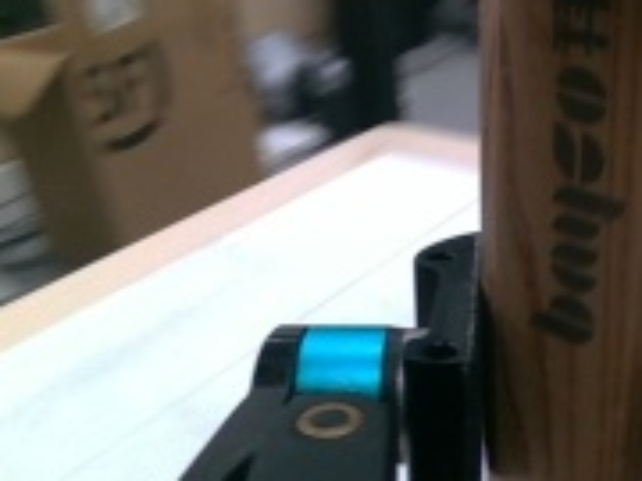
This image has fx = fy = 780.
<question>From the camera's point of view, which is nearer: the surface at column 444, row 83 or the surface at column 133, row 5?
[A] the surface at column 444, row 83 [B] the surface at column 133, row 5</question>
<answer>B</answer>
<question>How far do you reckon the surface at column 87, row 83 is from the surface at column 247, row 318?
[A] 88 cm [B] 135 cm</question>
<answer>B</answer>
<question>Based on this photo, what's the distance between the surface at column 365, row 112 and the surface at column 444, row 83?
[A] 286 cm [B] 157 cm</question>
<answer>B</answer>
<question>Determine whether the surface at column 87, row 83 is positioned farther from the camera than the surface at column 80, row 436.
[A] No [B] Yes</question>
<answer>B</answer>
<question>Who is nearer to the camera, the surface at column 247, row 318 or the surface at column 365, row 112?
[A] the surface at column 247, row 318 [B] the surface at column 365, row 112</question>
<answer>A</answer>
<question>What distance separates the surface at column 511, row 26 from the camera?
[A] 8 cm [B] 2 cm [C] 3 cm [D] 5 cm</question>
<answer>A</answer>
